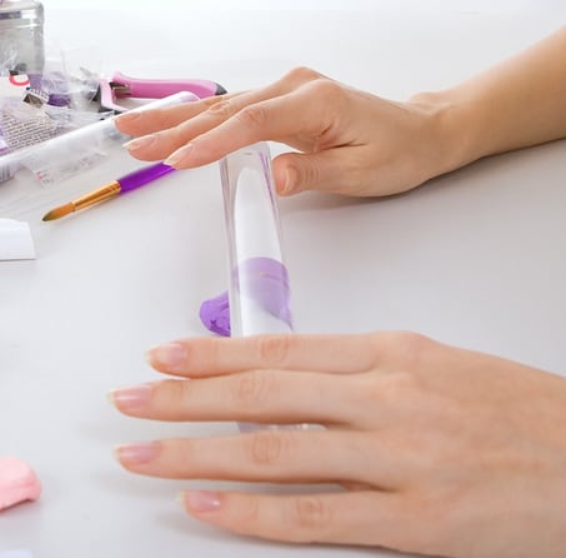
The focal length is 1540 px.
[request] What gripper opening do I need for the acrylic rolling pin?
[reply] 0.022 m
[request] farther from camera: the acrylic rolling pin or the pink plastic tool at x=150, y=90?
[reply] the pink plastic tool
[request] Can you estimate how wide the paintbrush actually is?
[reply] 0.007 m
[request] Need depth of the paintbrush from the camera.
[reply] 0.773 m
